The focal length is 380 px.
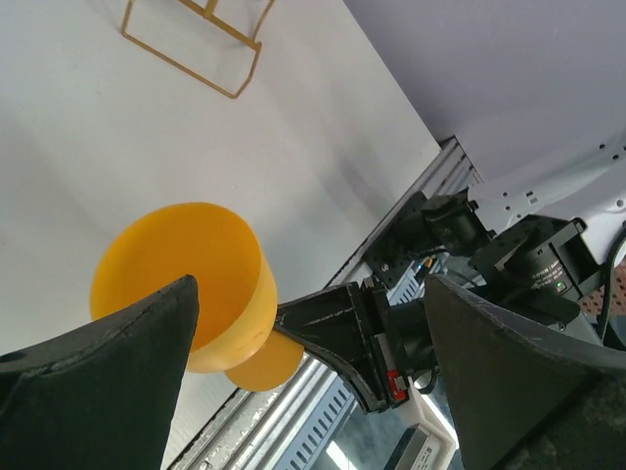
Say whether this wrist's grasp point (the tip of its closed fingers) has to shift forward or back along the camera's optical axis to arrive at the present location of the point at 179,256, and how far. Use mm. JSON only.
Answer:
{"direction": "forward", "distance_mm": 51}

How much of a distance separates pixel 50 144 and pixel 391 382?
1.261 feet

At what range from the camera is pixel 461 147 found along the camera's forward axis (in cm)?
82.6

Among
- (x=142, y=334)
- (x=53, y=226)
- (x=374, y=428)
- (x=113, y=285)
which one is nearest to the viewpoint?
(x=142, y=334)

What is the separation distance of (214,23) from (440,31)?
44.8 centimetres

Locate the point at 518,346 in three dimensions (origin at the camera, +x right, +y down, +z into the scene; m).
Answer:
(0.043, 0.024, 0.080)

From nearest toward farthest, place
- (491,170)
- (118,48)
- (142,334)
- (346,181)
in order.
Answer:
(142,334), (118,48), (346,181), (491,170)

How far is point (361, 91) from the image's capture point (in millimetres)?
680

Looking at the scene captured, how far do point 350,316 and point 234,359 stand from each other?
13.6 centimetres

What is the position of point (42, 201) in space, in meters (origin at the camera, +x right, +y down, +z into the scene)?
(-0.258, -0.032, 0.355)

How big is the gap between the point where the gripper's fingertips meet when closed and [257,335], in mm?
64

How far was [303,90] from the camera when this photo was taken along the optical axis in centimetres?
59.5

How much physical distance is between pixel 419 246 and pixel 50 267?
1.559 ft

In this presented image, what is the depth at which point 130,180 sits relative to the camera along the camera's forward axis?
0.407 meters

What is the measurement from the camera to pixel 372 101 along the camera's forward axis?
69.1cm

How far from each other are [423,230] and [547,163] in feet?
0.606

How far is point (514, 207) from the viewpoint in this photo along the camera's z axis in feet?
1.547

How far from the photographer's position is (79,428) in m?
0.074

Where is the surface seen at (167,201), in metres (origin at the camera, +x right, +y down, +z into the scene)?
(-0.166, -0.038, 0.424)

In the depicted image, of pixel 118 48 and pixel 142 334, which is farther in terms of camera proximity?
pixel 118 48

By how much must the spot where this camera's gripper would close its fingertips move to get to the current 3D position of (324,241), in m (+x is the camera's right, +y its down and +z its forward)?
(0.014, -0.011, 0.392)

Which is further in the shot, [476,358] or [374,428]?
[374,428]

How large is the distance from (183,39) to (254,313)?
44.9 centimetres

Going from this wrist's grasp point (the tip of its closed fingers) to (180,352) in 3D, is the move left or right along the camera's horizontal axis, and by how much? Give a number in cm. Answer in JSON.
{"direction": "left", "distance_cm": 4.4}

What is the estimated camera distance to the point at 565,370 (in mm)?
65

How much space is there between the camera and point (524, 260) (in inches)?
12.41

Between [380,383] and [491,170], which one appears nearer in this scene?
[380,383]
